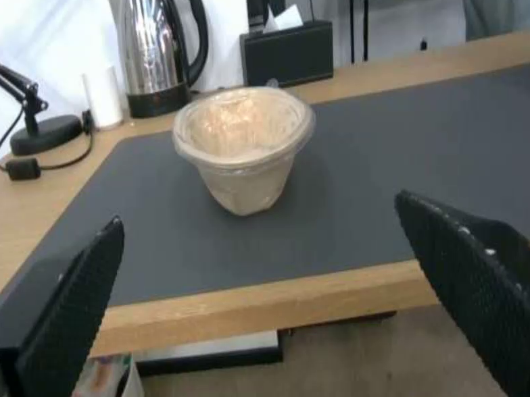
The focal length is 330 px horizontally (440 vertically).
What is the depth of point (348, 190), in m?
0.33
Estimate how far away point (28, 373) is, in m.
0.07
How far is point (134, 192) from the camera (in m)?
0.41
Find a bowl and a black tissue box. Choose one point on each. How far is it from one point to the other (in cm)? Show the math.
Bowl: at (243, 136), depth ~ 41.0 cm
Black tissue box: at (295, 57), depth ~ 70.6 cm
Difference across the image ~ 20.5 cm
Depth difference = 70.6 - 41.0 = 29.6 cm
Total distance = sqrt(difference across the image**2 + depth difference**2) = sqrt(20.5**2 + 29.6**2) = 36.0 cm
